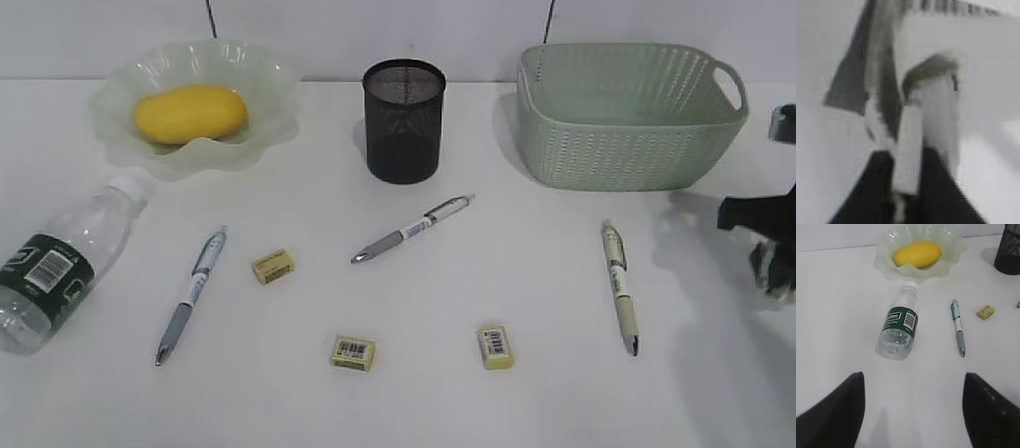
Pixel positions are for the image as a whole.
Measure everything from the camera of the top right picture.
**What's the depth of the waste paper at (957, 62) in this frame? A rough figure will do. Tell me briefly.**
Looks like 13 centimetres.

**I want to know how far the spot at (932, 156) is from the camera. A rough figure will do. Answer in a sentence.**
I'd say 11 centimetres.

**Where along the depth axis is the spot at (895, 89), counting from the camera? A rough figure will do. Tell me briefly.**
Around 12 centimetres.

